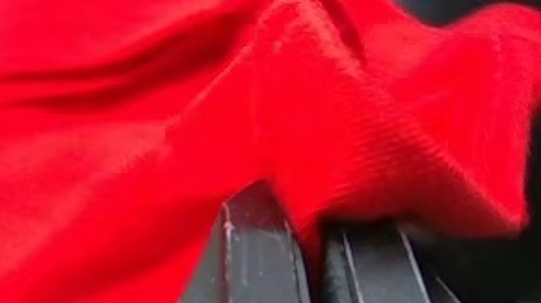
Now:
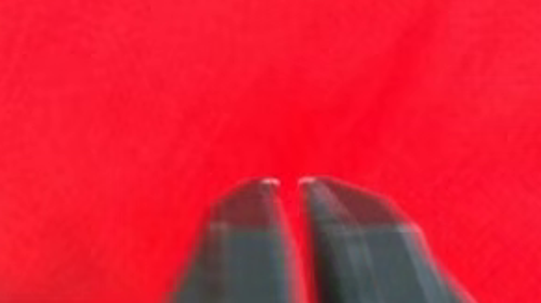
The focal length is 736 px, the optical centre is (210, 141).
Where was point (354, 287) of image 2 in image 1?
on the gripper
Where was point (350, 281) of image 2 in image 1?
on the gripper
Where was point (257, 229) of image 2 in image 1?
on the gripper
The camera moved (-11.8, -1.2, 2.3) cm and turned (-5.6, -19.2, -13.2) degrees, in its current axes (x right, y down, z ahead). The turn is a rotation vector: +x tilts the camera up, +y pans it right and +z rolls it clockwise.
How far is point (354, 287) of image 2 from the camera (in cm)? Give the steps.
Match in image 1: it moves with the camera, so can't triangulate
Depth ≈ 6.8 cm
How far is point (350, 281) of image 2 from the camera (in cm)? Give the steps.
Match in image 1: it moves with the camera, so can't triangulate
Depth ≈ 6.8 cm
